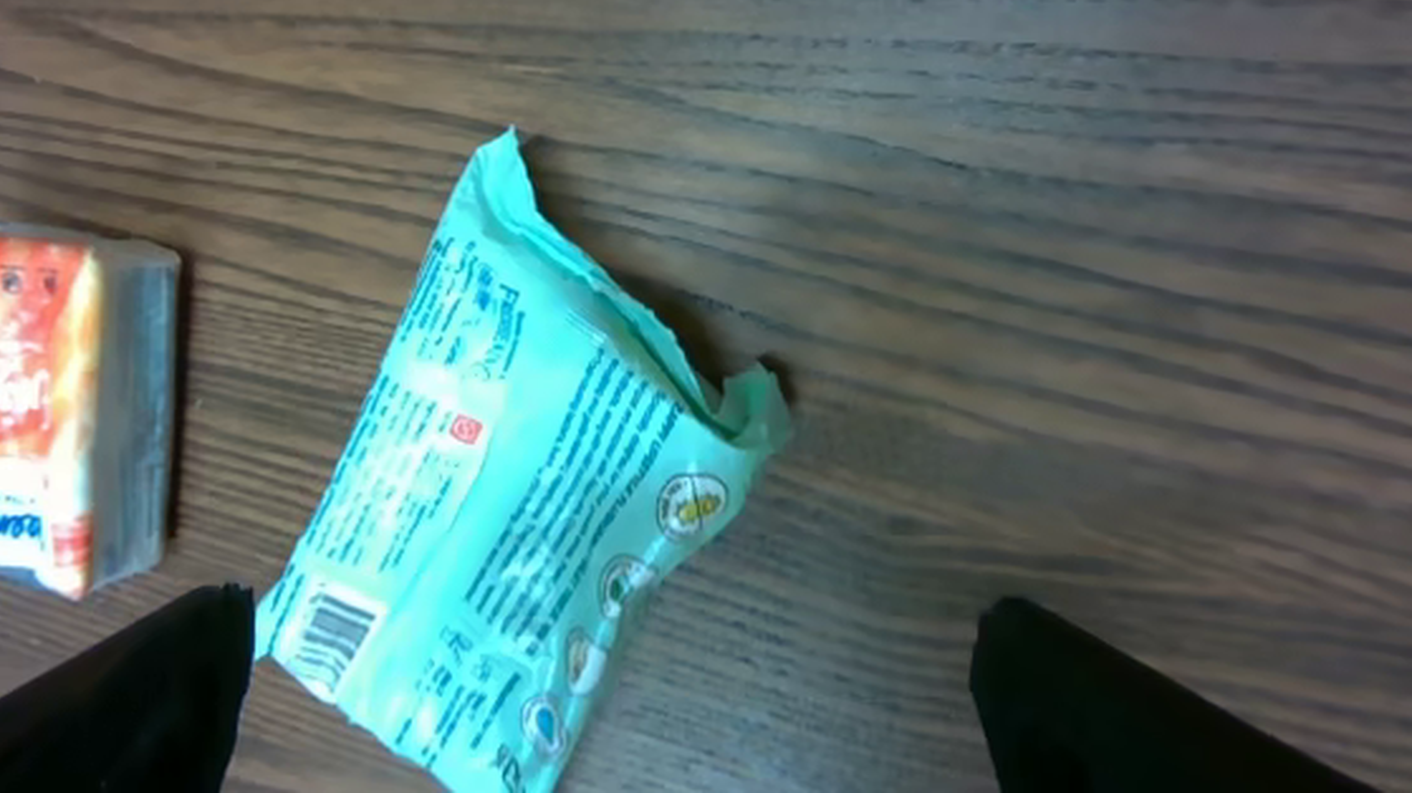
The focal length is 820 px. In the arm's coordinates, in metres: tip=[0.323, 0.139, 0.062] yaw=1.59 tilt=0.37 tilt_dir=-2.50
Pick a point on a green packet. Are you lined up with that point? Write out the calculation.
Green packet: at (554, 463)
Where the gripper would land: (669, 523)
Offset right in the image ≈ -0.020 m
Offset up in the image ≈ 0.007 m
Image right, in the arm's axes = (cos(yaw), sin(yaw)) = (cos(1.59), sin(1.59)) = (-0.019, 1.000)
Image up, in the arm's axes = (-sin(yaw), cos(yaw)) = (-1.000, -0.019)
Move = offset right × image right + offset up × image up = -0.020 × (-0.019, 1.000) + 0.007 × (-1.000, -0.019) = (-0.007, -0.020) m
Goal = tip + move = (0.323, 0.139) + (-0.007, -0.020) = (0.316, 0.119) m
Length of the move = √((-0.007)² + (-0.020)²) = 0.021 m
Lined up (within 0.02 m)? 0.021 ≥ 0.02, so no
